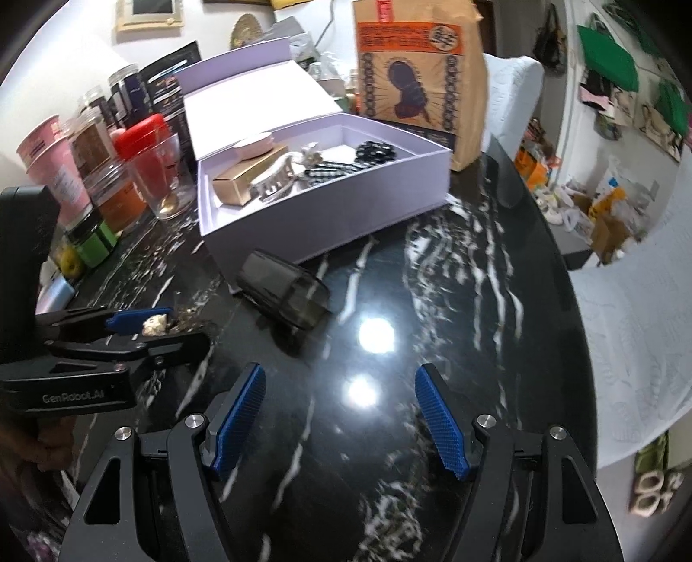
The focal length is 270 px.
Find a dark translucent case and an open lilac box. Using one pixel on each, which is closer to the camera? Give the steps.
Dark translucent case: at (285, 289), depth ≈ 13.5 cm
Open lilac box: at (328, 215), depth ≈ 19.4 cm
Comparison: 13.5 < 19.4
Closer: dark translucent case
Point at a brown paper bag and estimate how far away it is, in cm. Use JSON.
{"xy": [414, 78], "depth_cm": 22.8}
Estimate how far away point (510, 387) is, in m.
0.126
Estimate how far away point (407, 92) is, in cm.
24.8
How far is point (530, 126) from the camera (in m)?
1.438
